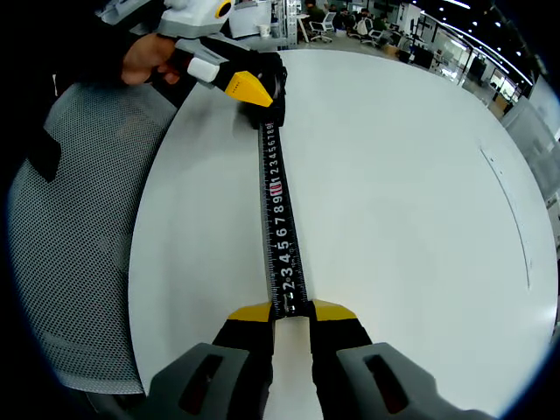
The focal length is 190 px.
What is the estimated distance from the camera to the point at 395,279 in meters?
0.13

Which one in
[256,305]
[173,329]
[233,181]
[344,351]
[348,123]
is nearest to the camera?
[344,351]

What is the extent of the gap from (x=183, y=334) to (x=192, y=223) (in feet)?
0.34

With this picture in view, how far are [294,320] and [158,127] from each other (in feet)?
1.12

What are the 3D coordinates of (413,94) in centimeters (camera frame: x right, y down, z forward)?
(27.2, -25.7, 26.5)

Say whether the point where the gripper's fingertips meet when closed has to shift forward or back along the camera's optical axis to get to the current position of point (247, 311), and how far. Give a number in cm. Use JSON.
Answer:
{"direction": "back", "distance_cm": 3.7}

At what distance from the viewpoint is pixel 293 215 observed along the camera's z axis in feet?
0.47

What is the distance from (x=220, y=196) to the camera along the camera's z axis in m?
0.17

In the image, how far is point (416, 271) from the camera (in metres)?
0.13

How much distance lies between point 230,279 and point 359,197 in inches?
5.23

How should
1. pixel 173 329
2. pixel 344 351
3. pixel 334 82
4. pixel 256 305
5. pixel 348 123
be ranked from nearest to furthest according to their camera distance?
pixel 344 351, pixel 256 305, pixel 173 329, pixel 348 123, pixel 334 82

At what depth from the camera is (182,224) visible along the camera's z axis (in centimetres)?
16.0

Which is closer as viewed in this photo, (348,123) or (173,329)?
(173,329)

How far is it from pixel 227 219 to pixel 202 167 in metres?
0.08

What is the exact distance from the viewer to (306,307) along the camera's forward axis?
0.11 meters

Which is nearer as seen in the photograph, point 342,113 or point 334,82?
point 342,113

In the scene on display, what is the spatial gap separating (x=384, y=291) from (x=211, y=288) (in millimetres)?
140

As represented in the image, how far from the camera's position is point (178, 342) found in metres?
0.11

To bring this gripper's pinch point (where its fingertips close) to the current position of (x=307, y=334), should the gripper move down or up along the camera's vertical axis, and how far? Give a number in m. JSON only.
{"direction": "down", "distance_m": 0.026}

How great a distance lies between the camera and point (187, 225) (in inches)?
6.28

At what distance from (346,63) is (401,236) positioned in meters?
0.44

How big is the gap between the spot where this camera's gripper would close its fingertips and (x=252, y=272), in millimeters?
37

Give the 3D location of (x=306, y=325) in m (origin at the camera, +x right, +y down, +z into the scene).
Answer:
(0.015, 0.081, 0.118)

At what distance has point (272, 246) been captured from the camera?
0.426 ft

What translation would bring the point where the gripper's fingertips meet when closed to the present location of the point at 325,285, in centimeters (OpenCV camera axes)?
(2.5, -0.8, 0.6)

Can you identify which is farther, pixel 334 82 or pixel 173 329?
pixel 334 82

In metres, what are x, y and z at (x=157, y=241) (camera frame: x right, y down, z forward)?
(-0.130, 0.026, 0.154)
